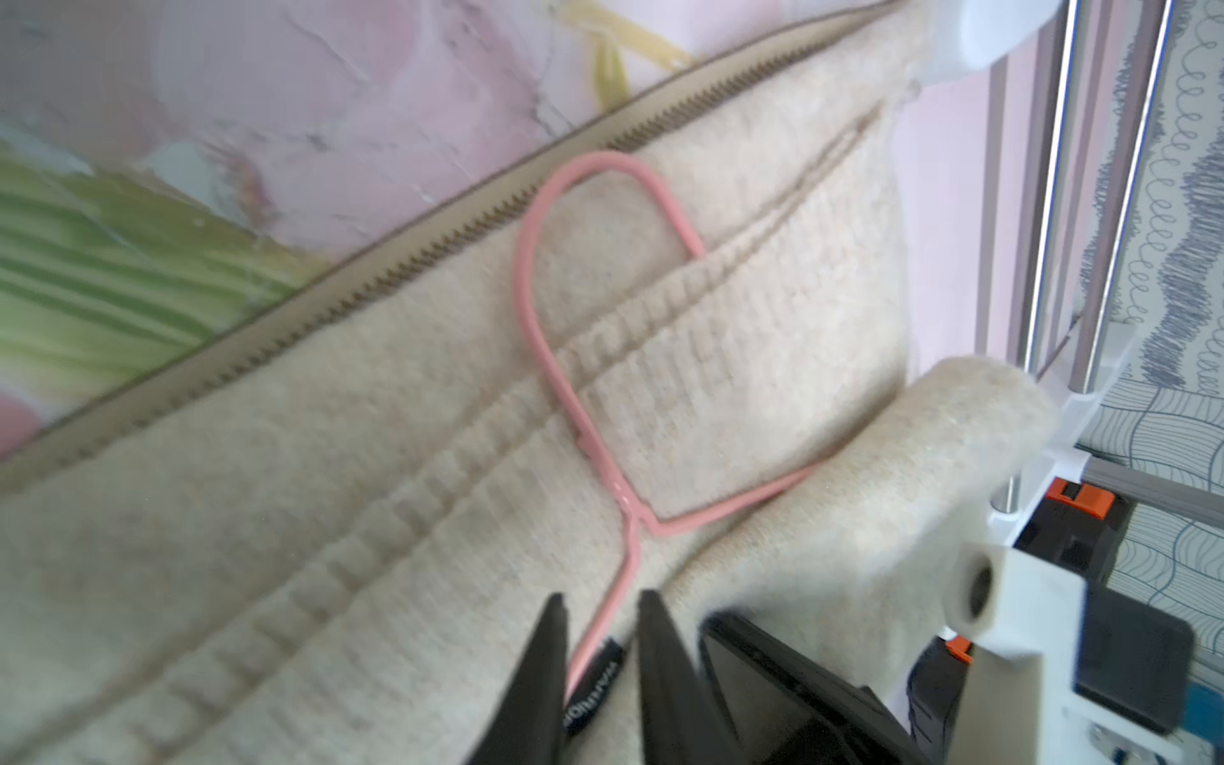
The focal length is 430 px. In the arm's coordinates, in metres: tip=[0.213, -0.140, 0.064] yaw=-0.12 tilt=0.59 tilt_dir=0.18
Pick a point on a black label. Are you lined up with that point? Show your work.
Black label: pixel (609, 660)
Going straight down, the gripper lands at: (552, 544)
Offset right in the image: about 0.018 m
Offset up in the image: about -0.048 m
Image right, in the arm's axes = (cos(yaw), sin(yaw)) = (cos(-0.12), sin(-0.12)) = (0.993, -0.120)
Image up, in the arm's axes = (-sin(yaw), cos(yaw)) = (0.120, 0.993)
Move = offset right * image right + offset up * image up = 0.018 * (0.993, -0.120) + (-0.048) * (0.120, 0.993) = (0.012, -0.050) m
Target = tip + move = (0.213, -0.140) + (0.012, -0.050) = (0.225, -0.190) m
Length of the move = sqrt(0.012^2 + (-0.050)^2) = 0.051 m
Lined up (within 0.02 m)? 0.051 >= 0.02, so no
